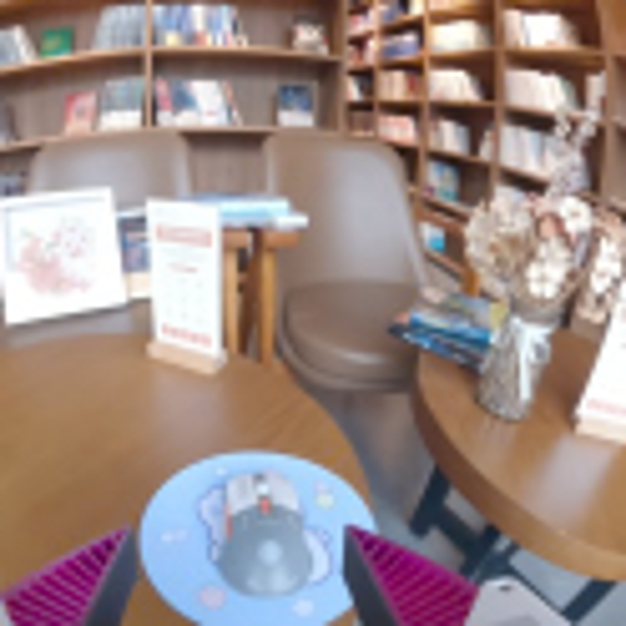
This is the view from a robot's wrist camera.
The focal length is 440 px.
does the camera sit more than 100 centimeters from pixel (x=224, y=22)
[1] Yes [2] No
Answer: [1]
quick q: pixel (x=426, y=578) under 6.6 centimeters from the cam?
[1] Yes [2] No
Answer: [2]
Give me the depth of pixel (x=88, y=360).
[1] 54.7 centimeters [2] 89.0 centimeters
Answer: [1]
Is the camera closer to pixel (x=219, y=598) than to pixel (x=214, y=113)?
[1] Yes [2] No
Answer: [1]
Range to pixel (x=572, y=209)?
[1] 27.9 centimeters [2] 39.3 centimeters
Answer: [2]
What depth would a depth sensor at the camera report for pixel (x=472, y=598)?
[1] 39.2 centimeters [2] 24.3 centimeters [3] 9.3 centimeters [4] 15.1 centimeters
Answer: [3]
